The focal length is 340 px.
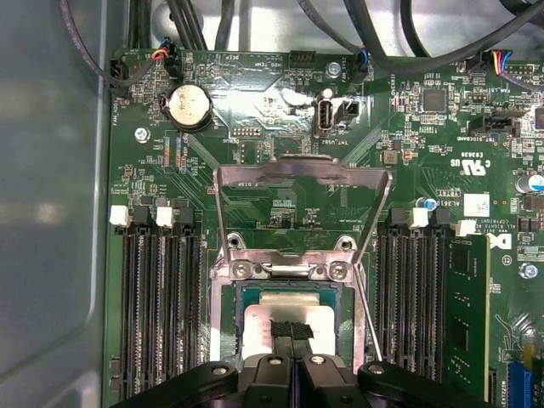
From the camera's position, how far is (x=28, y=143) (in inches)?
4.46

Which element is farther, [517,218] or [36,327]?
[517,218]

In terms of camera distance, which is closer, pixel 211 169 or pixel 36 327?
pixel 36 327

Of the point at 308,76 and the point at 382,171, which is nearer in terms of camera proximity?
the point at 382,171

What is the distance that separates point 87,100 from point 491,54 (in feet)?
0.613

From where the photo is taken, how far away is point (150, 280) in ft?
0.537

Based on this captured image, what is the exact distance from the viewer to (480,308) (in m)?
0.138

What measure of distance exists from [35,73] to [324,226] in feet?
0.436

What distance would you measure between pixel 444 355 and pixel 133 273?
0.156 meters

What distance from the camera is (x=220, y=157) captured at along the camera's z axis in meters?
0.168

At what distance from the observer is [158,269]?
16.3 cm

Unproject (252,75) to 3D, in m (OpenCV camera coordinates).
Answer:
(-0.009, -0.067, 0.170)

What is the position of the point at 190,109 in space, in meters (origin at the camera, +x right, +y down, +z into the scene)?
(-0.039, -0.048, 0.163)

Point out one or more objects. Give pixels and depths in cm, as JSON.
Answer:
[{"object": "green memory stick", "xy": [467, 315], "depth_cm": 14.6}, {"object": "cpu", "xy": [262, 320], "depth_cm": 15.8}, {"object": "round battery", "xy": [188, 105], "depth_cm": 16.3}, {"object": "black socket", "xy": [240, 316], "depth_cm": 16.2}]

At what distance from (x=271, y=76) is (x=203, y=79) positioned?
1.35 inches

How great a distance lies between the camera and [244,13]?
0.607 feet

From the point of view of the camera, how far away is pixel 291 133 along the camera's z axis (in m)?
0.169

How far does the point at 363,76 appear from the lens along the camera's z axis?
162 millimetres
